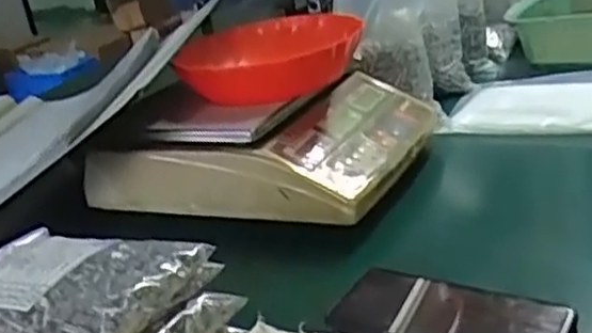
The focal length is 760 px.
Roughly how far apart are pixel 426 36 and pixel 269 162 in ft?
1.323

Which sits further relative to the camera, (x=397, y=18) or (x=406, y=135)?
(x=397, y=18)

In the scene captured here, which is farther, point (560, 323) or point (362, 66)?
point (362, 66)

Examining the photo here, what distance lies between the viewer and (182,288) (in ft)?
1.733

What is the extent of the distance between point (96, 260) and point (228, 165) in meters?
0.234

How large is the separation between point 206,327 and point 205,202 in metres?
0.229

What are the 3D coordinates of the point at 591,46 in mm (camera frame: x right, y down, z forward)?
(413, -168, 1070)

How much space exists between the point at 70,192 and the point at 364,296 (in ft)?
1.688

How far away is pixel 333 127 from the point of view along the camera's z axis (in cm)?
79.0

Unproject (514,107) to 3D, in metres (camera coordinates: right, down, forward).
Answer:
(0.264, -0.072, 0.924)

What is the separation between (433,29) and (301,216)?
16.61 inches

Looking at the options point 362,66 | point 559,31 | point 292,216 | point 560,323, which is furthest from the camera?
point 559,31

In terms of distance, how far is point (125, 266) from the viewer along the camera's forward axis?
20.18 inches

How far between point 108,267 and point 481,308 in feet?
0.865

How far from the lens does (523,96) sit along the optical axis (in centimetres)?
95.1

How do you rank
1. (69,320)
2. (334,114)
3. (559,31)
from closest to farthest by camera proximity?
(69,320)
(334,114)
(559,31)

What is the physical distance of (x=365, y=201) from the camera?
0.696m

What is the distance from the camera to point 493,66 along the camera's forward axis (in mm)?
1149

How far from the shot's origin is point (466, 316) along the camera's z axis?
0.538 metres

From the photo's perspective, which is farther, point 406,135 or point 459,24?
point 459,24

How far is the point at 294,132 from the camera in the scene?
2.469 feet

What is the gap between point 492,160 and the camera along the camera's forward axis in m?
0.881

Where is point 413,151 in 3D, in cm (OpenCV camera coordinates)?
(12.4, -1.6, 80.5)
